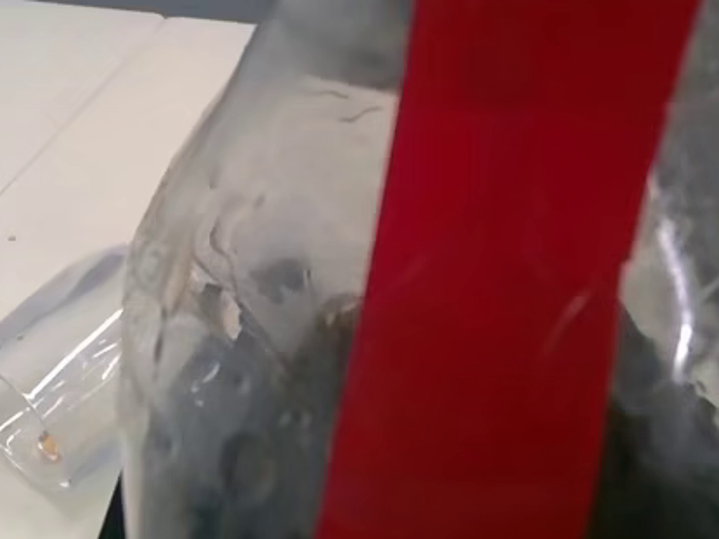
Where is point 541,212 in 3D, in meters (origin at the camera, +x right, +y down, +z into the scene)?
(0.029, -0.009, 0.109)

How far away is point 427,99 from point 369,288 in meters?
0.033

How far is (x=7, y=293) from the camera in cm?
32.1

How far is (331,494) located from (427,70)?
0.239 feet

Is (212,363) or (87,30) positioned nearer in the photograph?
(212,363)

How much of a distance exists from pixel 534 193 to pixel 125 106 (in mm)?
419

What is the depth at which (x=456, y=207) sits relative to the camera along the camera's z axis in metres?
0.111

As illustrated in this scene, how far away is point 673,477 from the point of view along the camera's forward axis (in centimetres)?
12.0

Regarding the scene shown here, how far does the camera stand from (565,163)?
0.108 m

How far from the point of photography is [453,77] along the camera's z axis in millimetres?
108

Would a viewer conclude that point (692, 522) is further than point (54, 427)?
No

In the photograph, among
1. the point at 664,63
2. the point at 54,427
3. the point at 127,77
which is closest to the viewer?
the point at 664,63

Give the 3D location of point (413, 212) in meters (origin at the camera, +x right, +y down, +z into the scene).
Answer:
(0.009, -0.009, 0.112)

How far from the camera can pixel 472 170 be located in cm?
10.9

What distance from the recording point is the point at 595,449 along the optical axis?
0.117 metres

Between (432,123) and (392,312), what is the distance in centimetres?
3.2

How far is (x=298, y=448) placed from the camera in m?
0.122

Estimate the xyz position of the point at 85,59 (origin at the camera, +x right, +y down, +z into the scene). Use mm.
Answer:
(-216, -165, 524)

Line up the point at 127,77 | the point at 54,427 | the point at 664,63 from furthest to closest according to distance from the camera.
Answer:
the point at 127,77, the point at 54,427, the point at 664,63

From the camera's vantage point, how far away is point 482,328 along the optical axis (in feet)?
0.369

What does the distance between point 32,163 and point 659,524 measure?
397mm

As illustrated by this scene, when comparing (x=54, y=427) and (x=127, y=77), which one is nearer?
(x=54, y=427)

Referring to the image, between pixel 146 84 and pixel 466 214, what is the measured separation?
446 millimetres
